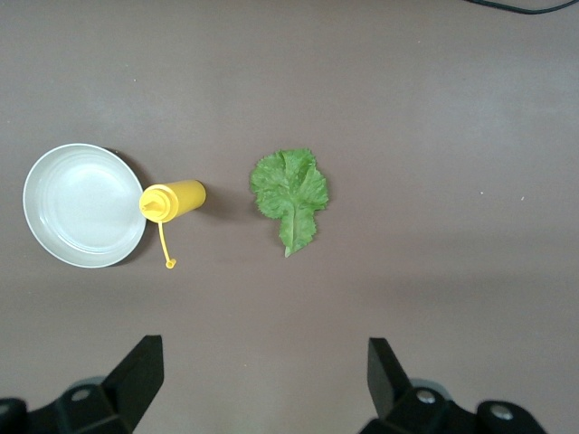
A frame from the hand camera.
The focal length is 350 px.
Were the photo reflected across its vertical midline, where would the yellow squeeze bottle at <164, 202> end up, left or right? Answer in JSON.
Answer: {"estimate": "right"}
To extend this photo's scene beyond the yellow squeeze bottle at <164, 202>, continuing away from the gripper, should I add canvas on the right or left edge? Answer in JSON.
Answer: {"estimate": "left"}
